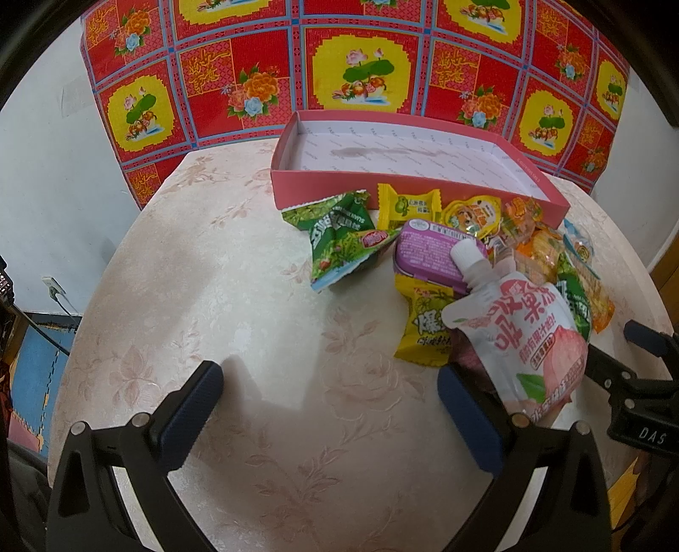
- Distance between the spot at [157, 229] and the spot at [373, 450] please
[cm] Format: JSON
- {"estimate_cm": 21}
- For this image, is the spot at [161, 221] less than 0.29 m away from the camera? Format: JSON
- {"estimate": true}
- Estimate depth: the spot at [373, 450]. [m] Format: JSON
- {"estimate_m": 0.09}
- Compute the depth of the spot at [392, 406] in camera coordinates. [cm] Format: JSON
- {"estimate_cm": 10}
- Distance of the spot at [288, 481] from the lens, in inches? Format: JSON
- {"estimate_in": 3}
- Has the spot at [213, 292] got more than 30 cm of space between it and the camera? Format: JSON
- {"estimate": false}
